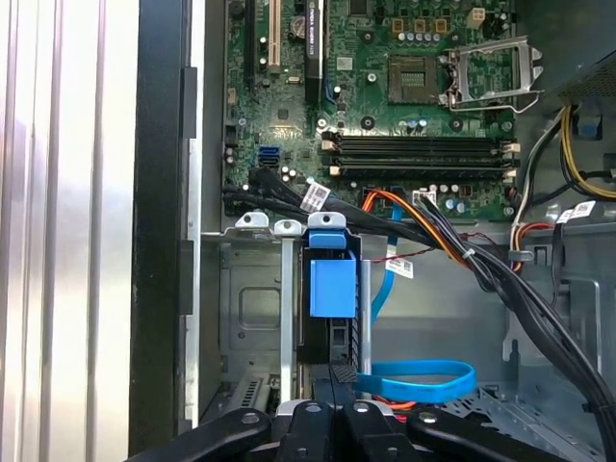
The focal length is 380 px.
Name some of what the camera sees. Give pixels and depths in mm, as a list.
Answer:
- blue-bracketed disk (331,288): 173 mm

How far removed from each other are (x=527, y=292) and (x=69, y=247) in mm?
361

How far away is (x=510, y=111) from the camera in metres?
0.320

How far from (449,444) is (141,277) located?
0.415ft

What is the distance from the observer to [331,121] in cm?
32.1

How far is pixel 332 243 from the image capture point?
6.80 inches

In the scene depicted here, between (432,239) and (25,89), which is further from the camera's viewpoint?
(25,89)

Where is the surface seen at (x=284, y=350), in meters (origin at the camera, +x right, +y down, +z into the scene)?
(-0.010, 0.053, 0.176)

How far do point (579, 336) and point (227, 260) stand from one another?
0.300 metres

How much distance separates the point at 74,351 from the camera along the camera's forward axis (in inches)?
12.86

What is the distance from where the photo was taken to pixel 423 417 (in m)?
0.102

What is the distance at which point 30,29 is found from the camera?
342 mm

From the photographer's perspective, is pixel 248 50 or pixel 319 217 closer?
pixel 319 217

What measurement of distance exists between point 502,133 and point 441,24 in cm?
10.7

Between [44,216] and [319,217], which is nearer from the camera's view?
[319,217]

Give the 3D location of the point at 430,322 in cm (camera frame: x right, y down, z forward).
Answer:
(10.9, 7.6, 33.3)

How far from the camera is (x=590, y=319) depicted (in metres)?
0.236

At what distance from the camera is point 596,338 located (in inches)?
9.03
